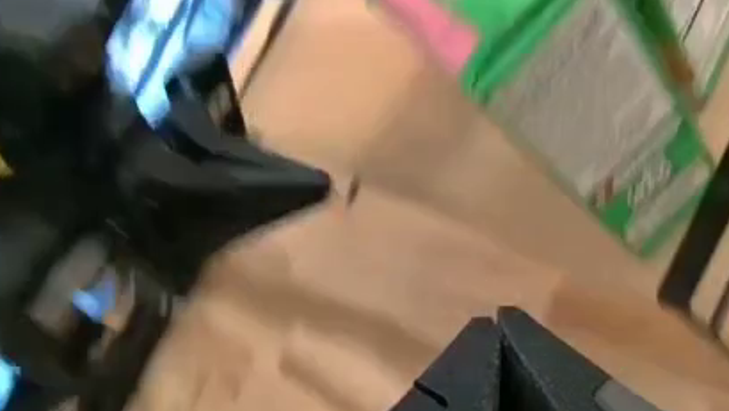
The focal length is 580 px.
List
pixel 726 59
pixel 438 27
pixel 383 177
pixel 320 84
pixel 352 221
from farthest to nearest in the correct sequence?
pixel 352 221 > pixel 320 84 > pixel 383 177 > pixel 726 59 > pixel 438 27

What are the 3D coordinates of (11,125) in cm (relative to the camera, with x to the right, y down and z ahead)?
(-13.7, -3.1, 24.6)

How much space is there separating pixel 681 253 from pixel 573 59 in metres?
0.08

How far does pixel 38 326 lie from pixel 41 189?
0.06m

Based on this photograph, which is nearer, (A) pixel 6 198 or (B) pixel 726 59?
(B) pixel 726 59

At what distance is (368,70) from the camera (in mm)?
390

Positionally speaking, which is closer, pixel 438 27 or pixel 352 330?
pixel 438 27

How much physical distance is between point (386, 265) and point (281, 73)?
0.604ft

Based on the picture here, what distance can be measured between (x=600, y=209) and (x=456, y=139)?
142 mm

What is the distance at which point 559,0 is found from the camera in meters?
0.13

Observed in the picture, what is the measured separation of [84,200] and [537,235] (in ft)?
0.62

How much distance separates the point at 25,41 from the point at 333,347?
36.0cm

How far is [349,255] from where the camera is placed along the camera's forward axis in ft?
1.82

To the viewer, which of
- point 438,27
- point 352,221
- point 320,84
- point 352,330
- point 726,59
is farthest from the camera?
point 352,221

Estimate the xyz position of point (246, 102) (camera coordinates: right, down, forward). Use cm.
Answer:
(-9.4, -8.4, 49.1)

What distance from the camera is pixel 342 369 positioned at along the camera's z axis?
0.50m

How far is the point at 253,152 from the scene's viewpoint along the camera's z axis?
26.3 cm

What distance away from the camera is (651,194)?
178 mm

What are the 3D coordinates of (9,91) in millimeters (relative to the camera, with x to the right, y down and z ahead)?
(-132, -42, 236)

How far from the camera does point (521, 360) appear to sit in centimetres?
7.7

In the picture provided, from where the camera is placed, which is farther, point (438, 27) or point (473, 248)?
point (473, 248)

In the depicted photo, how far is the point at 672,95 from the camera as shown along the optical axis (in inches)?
6.11

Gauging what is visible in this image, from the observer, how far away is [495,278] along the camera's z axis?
1.414 ft
